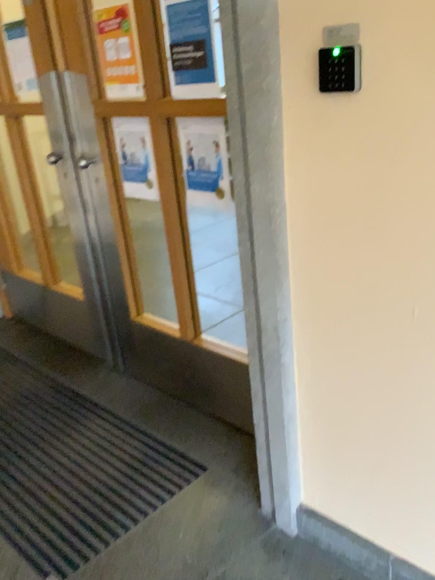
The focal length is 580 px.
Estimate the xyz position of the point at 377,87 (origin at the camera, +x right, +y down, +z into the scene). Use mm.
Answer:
(309, -390, 1120)

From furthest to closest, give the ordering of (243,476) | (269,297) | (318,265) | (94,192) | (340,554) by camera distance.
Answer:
1. (94,192)
2. (243,476)
3. (340,554)
4. (269,297)
5. (318,265)

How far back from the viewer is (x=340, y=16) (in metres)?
1.14

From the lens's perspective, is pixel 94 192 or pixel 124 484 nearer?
pixel 124 484

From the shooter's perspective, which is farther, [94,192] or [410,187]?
[94,192]

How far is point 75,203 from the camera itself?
2427 mm

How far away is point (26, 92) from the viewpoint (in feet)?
9.38

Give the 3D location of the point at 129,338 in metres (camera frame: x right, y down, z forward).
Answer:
(-0.41, 0.23, 2.67)

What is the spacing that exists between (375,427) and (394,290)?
0.38 meters

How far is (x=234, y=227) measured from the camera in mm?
1482

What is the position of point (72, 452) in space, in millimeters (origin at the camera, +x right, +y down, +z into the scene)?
(-555, 621, 2199)

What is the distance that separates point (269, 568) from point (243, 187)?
1061 mm

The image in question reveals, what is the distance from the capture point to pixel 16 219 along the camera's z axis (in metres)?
3.21

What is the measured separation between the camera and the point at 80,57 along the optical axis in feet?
7.01

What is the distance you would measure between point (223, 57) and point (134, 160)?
0.85 metres

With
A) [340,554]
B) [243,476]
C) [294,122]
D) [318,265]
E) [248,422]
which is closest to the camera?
[294,122]

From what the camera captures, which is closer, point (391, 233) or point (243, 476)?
point (391, 233)

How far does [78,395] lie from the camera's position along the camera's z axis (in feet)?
8.48

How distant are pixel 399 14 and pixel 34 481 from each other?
72.6 inches

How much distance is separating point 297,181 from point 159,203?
884mm

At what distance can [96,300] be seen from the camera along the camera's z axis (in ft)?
8.59

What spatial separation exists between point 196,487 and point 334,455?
2.00 ft

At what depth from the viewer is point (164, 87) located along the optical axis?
1.90 m
